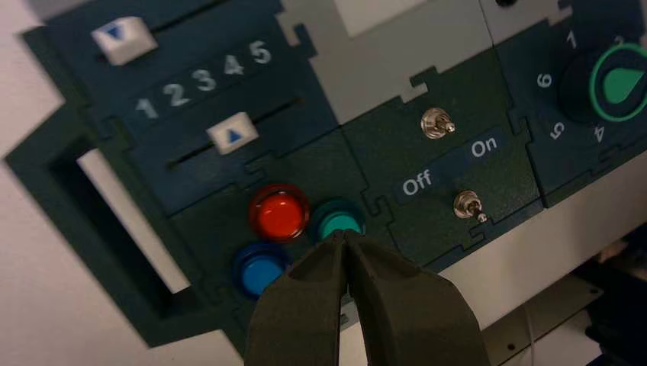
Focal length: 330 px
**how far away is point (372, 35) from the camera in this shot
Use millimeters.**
170 mm.

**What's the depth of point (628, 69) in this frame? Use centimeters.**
17.9 cm.

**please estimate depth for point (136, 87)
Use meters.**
0.152 m.

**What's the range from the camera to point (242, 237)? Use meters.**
0.176 m.

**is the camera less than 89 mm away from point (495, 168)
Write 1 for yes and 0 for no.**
0

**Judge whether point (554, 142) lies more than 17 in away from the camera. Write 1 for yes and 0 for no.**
0

